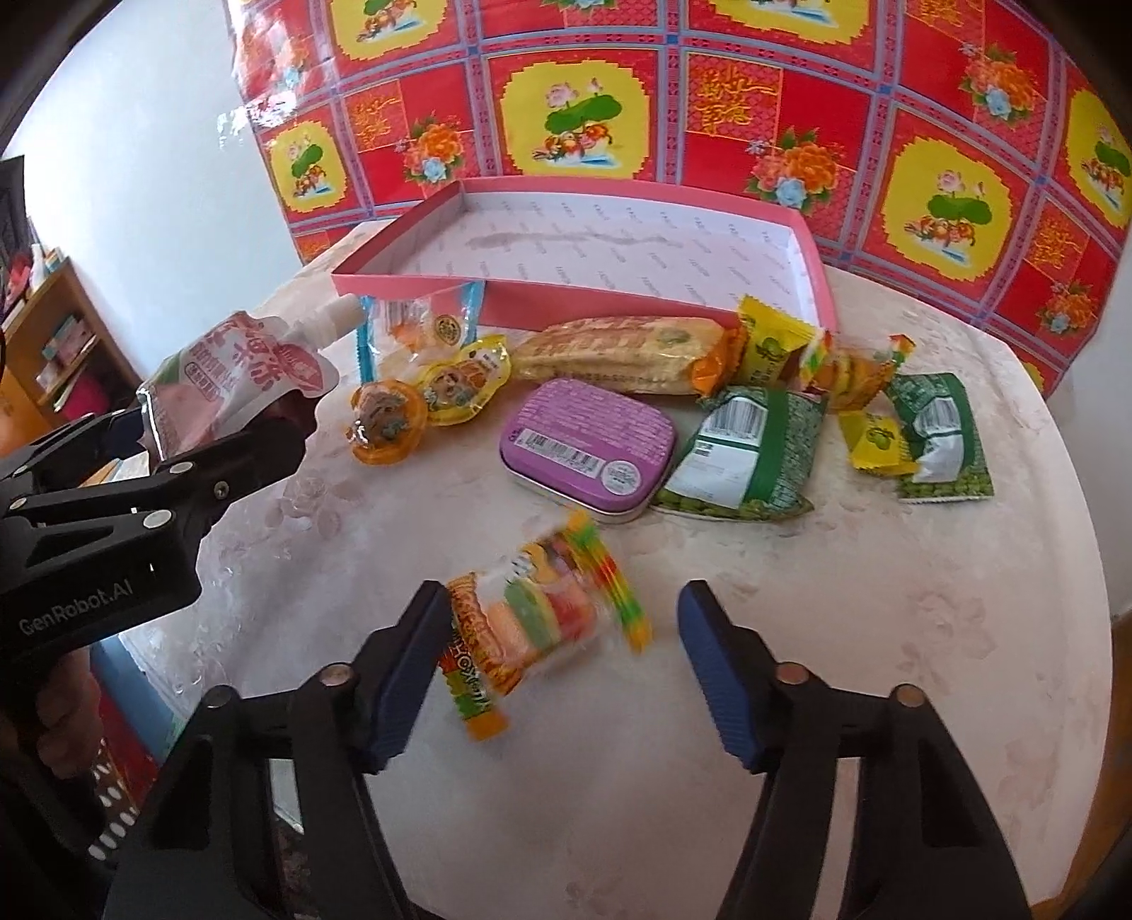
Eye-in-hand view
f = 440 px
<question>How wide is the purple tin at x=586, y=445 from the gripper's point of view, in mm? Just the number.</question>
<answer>58</answer>
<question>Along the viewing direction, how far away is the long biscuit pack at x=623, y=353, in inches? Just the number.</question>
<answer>6.0</answer>
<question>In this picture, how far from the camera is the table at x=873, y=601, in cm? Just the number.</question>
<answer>12.2</answer>
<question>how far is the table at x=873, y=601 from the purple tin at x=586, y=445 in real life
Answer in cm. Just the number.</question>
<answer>11.9</answer>
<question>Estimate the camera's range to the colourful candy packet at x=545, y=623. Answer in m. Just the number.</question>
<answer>0.111</answer>
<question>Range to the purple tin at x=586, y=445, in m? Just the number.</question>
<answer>0.146</answer>
